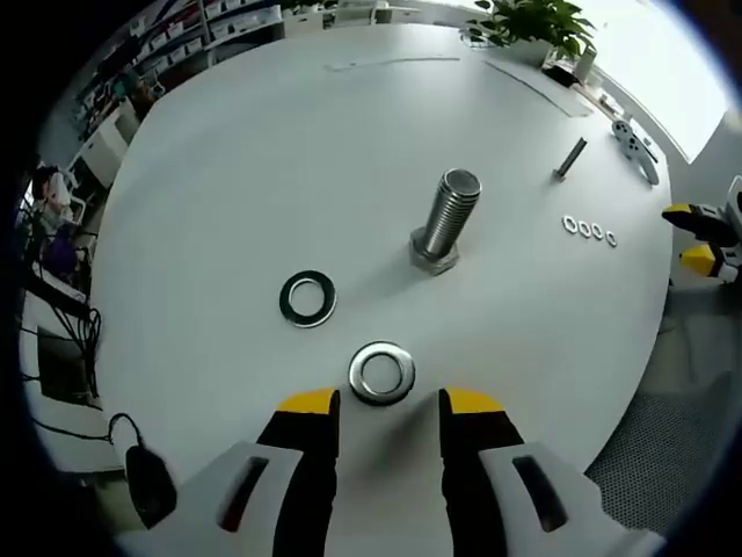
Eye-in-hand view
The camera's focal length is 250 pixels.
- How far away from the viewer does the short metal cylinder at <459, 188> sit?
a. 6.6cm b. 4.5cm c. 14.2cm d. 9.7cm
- d.
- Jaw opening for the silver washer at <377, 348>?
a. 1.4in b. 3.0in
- a.
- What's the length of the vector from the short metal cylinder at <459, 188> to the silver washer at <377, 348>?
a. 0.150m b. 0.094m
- b.
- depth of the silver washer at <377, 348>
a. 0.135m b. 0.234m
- a.
